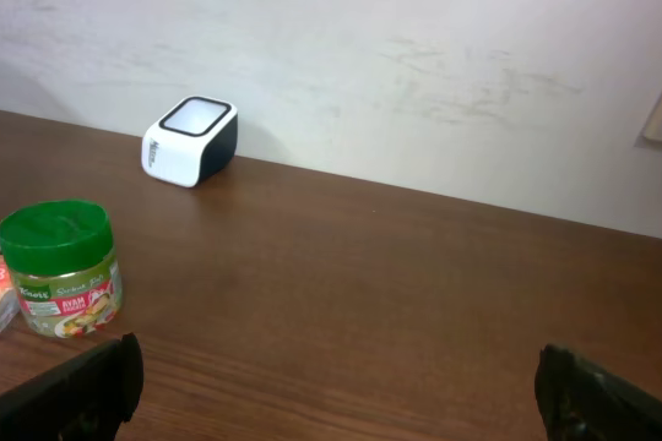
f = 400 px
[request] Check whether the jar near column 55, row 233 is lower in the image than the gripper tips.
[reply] no
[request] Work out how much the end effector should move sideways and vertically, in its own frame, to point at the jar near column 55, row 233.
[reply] left: 18.6 cm, down: 4.9 cm
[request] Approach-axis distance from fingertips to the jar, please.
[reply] 16.6 cm
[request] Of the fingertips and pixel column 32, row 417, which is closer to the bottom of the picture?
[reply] pixel column 32, row 417
